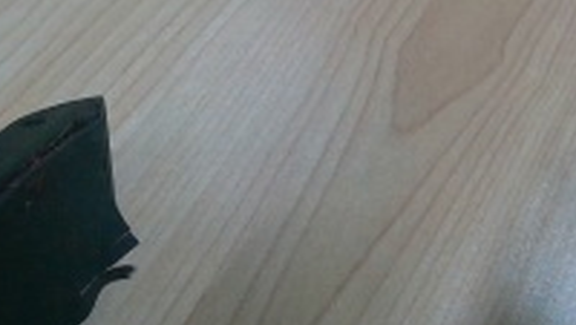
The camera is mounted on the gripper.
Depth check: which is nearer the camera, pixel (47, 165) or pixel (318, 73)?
pixel (47, 165)
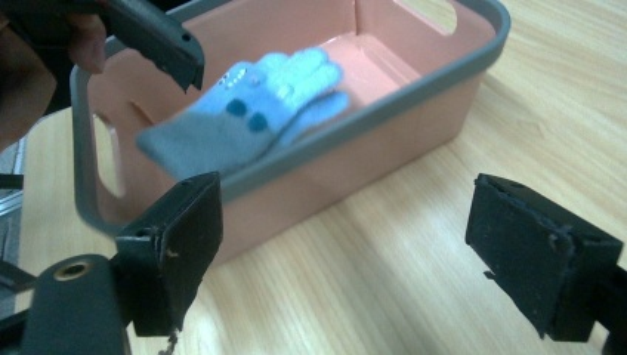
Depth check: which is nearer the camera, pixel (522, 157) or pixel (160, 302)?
pixel (160, 302)
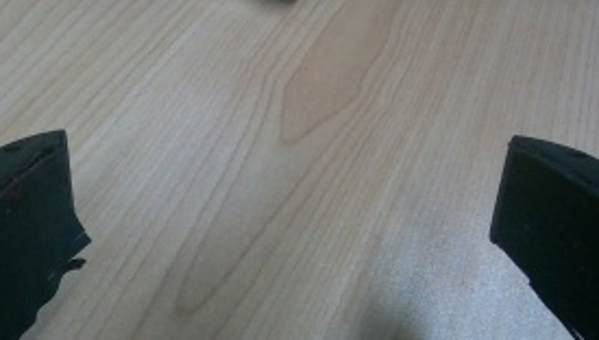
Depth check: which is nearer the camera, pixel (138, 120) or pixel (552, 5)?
pixel (138, 120)
